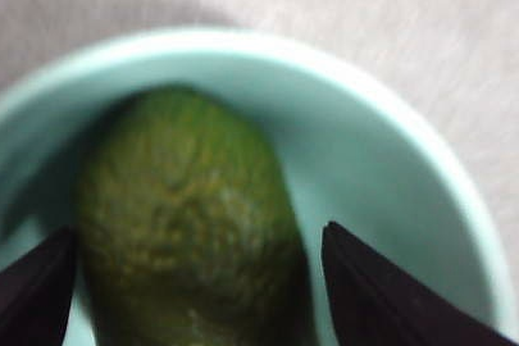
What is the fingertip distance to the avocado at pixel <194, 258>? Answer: 1.7 cm
